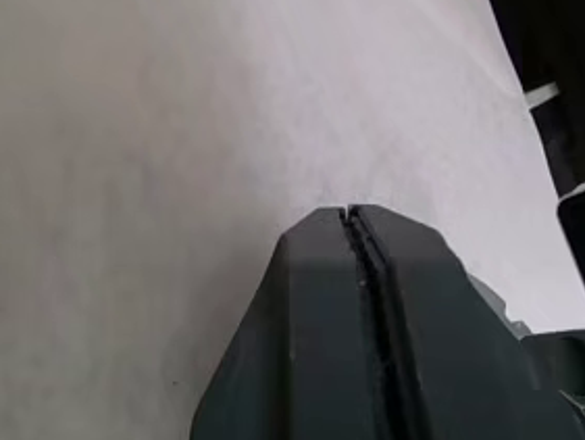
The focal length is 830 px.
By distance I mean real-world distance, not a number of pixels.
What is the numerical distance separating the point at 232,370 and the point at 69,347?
54mm

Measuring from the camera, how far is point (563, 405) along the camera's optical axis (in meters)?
0.066

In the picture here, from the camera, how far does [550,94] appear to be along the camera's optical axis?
922mm

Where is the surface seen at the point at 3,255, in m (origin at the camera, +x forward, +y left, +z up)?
(0.112, 0.040, -0.005)

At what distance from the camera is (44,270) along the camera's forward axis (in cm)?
11.7

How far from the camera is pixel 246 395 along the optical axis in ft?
0.217

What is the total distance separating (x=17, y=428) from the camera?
105 millimetres

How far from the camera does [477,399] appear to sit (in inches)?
2.48

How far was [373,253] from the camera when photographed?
0.079m

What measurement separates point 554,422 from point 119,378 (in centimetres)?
7.5

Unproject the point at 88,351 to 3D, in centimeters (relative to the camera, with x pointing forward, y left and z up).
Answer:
(11.9, 3.0, -1.9)

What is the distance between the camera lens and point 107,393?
4.69 inches

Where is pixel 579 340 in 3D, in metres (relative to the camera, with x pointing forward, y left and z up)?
(0.176, -0.060, -0.025)

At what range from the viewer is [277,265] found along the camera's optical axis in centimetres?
8.1
